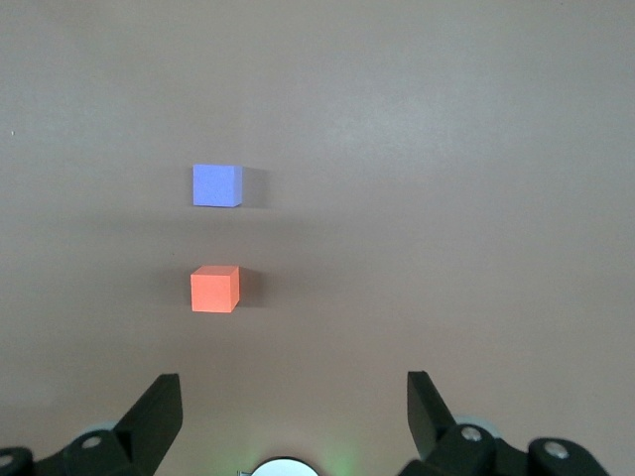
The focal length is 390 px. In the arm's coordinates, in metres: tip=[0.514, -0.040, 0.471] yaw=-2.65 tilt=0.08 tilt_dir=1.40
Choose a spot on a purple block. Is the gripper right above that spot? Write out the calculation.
Purple block: at (217, 186)
Spot straight below the gripper: (324, 224)
Error right in the image ≈ -0.152 m
Error up in the image ≈ 0.067 m
Image right, in the arm's axes = (cos(yaw), sin(yaw)) = (cos(-2.65), sin(-2.65)) = (-0.882, -0.472)
Image up, in the arm's axes = (-sin(yaw), cos(yaw)) = (0.472, -0.882)
Move = error right × image right + error up × image up = -0.152 × (-0.882, -0.472) + 0.067 × (0.472, -0.882) = (0.166, 0.013) m
New position = tip + move = (0.514, -0.040) + (0.166, 0.013) = (0.680, -0.027) m
Distance to move = √(0.166² + 0.013²) = 0.167 m
Lined up (within 0.02 m)? 0.167 ≥ 0.02, so no
